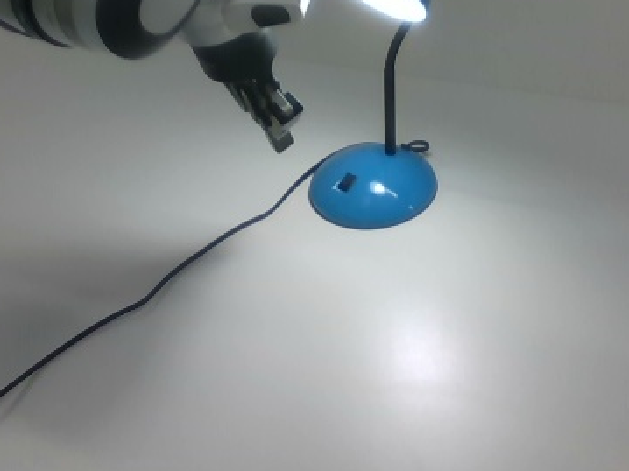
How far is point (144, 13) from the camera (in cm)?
79.3
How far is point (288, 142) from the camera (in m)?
1.051
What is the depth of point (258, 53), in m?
0.942
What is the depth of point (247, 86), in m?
0.983
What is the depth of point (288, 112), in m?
0.964
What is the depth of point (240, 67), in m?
0.942
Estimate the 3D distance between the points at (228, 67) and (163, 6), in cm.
14.8
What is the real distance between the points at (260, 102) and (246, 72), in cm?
4.8
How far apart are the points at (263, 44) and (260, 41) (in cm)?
0.6
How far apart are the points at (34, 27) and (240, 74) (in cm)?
19.3
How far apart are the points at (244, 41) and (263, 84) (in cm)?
5.5
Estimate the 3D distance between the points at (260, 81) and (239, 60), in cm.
3.3
